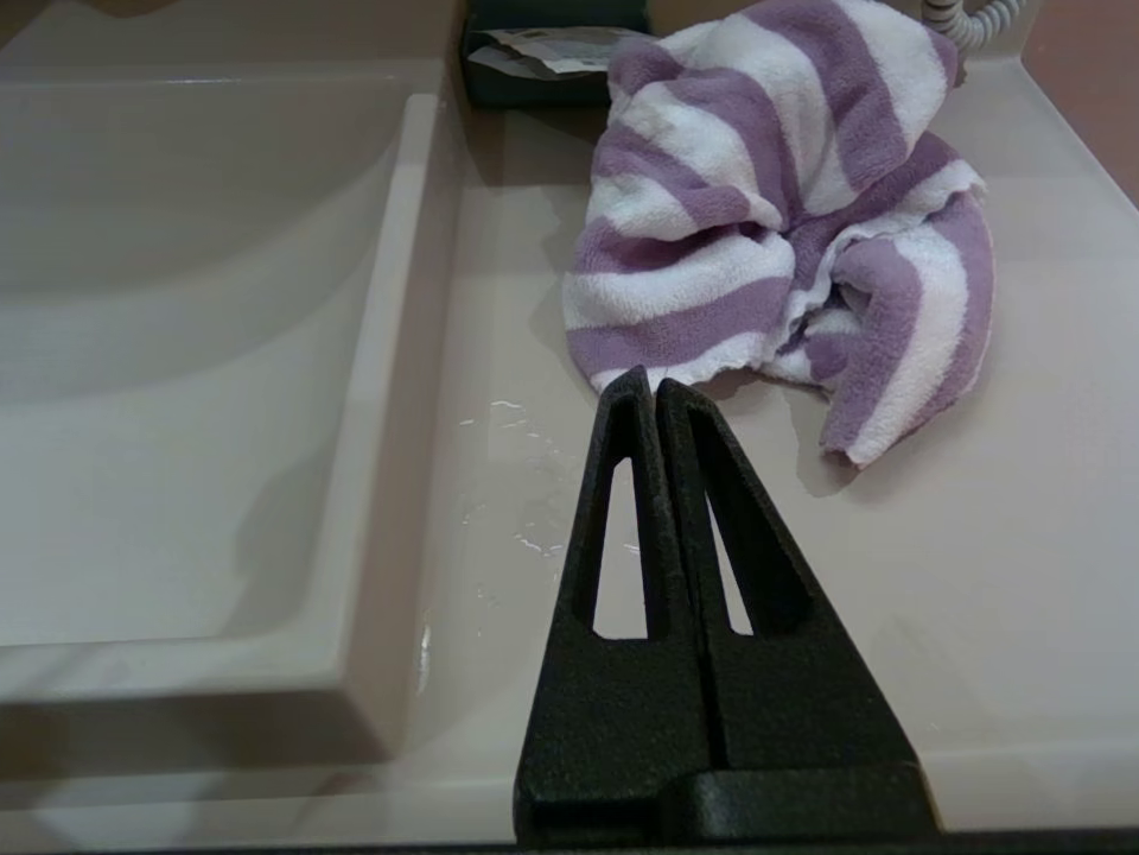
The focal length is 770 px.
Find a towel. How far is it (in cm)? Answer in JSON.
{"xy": [768, 226], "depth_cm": 31.6}
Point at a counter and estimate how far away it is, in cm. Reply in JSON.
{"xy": [1088, 570], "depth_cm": 26.4}
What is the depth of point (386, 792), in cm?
22.8
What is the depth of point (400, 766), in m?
0.233
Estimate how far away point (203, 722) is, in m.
0.208
